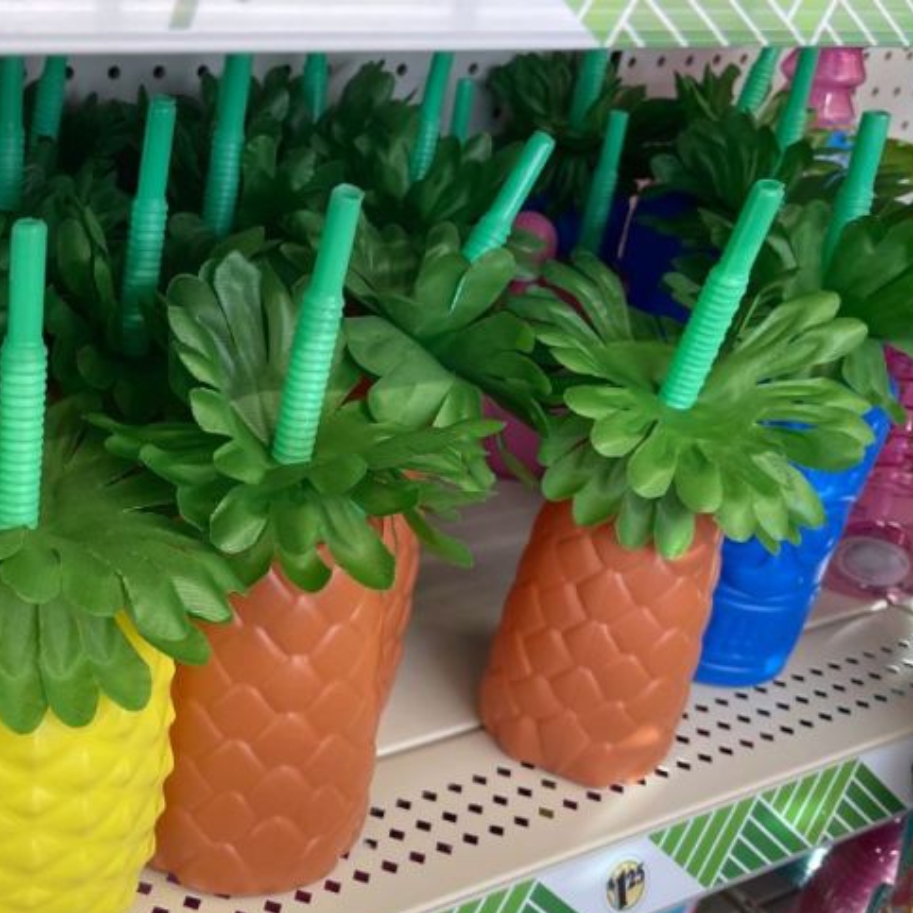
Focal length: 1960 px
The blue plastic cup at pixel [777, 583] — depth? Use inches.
Close to 31.3 in.
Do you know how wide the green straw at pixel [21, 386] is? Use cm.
About 1.2 cm, judging by the image.
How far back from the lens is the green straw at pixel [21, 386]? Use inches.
I'd say 20.5 in.
